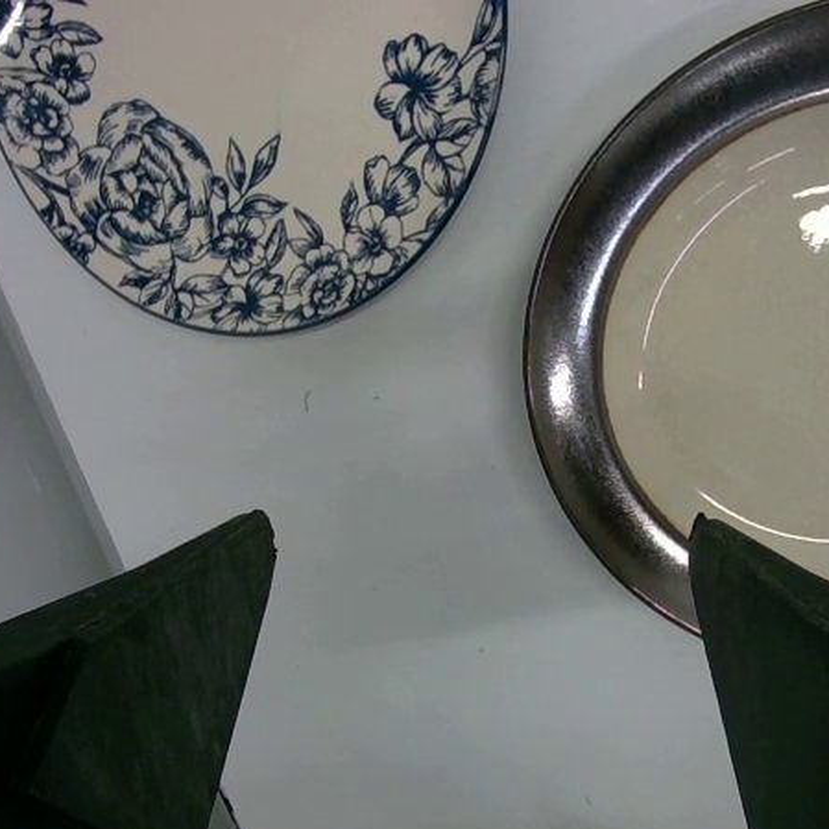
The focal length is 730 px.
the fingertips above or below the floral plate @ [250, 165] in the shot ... below
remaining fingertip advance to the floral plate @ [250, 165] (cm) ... 18.8
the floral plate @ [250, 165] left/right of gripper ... left
